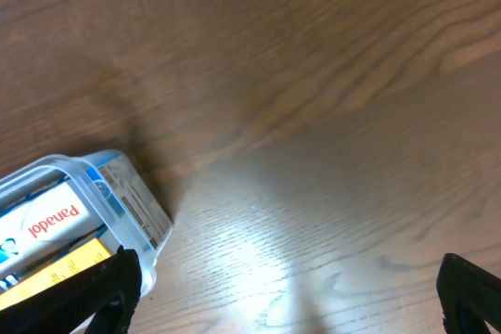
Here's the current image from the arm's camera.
the yellow box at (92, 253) left or right of hand: Left
gripper advance to level with the yellow box: 12.2 centimetres
